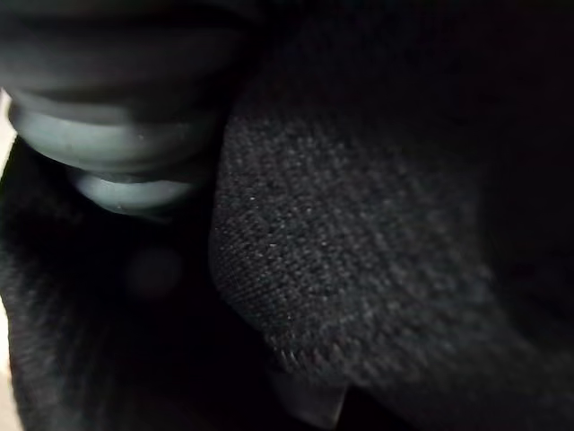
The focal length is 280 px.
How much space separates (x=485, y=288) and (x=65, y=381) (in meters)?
0.063

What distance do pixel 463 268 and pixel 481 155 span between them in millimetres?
15

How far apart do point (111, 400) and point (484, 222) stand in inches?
2.32

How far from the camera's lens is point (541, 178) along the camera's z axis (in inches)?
1.21

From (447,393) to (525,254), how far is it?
20mm

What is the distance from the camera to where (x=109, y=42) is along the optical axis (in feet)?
0.138

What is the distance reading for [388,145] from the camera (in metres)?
0.046

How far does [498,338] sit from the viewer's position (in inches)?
1.25

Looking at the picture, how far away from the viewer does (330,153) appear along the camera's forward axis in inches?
1.76

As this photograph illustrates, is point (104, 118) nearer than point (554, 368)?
No

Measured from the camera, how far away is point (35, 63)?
4.0cm

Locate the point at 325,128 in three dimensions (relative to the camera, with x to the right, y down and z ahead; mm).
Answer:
(8, -15, 43)

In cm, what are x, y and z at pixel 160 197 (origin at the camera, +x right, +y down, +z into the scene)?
(-2.6, -0.7, 6.4)

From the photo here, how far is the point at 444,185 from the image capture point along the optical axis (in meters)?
0.045

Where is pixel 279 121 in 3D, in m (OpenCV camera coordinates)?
(0.001, -0.017, 0.047)

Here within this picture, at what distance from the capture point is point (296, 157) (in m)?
0.046

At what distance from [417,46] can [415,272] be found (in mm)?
28

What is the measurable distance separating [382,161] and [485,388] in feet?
0.111

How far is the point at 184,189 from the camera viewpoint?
2.40 inches
